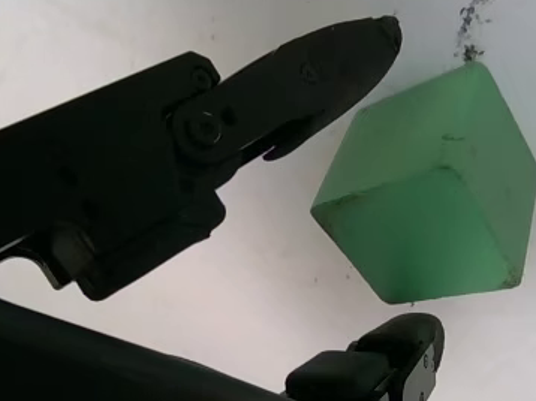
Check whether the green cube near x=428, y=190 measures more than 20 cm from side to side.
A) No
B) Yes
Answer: A) No
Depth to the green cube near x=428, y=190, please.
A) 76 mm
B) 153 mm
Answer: B) 153 mm
